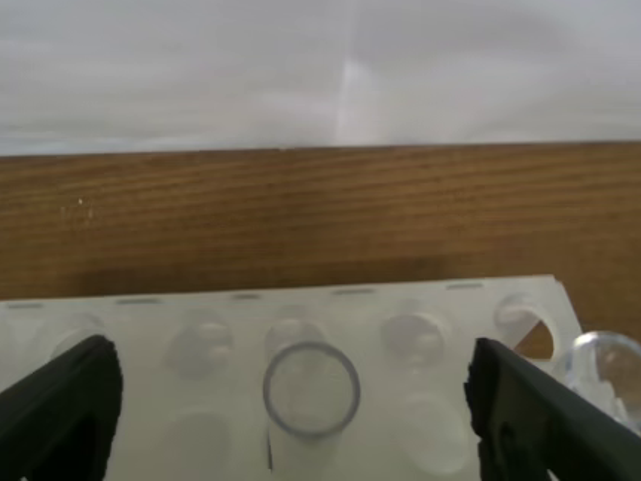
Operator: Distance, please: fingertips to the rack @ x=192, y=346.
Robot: 4.3 centimeters.
